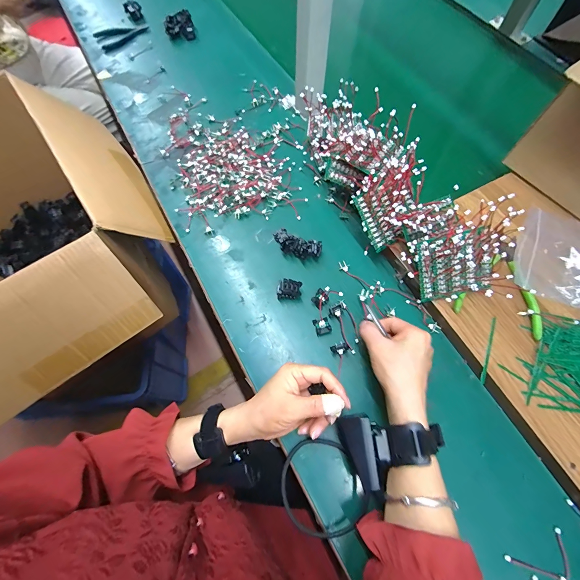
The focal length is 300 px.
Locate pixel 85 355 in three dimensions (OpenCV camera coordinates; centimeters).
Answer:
(-33.6, 10.7, 49.2)

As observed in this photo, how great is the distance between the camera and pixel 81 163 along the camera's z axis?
0.67 m

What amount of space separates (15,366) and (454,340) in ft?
2.08

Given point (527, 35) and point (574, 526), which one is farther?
point (527, 35)

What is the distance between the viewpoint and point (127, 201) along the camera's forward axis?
0.72 meters

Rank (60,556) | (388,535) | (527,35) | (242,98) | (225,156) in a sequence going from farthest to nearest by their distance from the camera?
(527,35) > (242,98) > (225,156) > (388,535) > (60,556)

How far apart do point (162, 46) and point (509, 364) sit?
89.0 centimetres

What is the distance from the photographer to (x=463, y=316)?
0.39m

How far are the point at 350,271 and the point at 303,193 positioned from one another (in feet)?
0.52

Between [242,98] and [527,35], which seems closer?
[242,98]

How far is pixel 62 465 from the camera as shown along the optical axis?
11.76 inches

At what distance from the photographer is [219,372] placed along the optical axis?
3.634 ft

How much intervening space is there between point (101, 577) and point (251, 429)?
159 mm

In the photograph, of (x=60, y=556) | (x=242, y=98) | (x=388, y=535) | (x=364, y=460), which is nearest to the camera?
(x=60, y=556)

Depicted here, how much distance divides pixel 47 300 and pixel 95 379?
17.38 inches

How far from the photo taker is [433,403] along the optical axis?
0.38 m

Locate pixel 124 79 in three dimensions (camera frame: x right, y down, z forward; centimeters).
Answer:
(-34.5, -43.9, 62.3)

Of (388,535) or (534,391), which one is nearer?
(388,535)

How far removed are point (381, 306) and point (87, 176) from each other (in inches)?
27.87

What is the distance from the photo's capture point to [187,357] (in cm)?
110.5

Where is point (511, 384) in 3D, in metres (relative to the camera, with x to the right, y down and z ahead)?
(0.265, 0.112, 0.357)

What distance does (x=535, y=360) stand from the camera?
14.30 inches

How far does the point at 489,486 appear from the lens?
0.34 metres
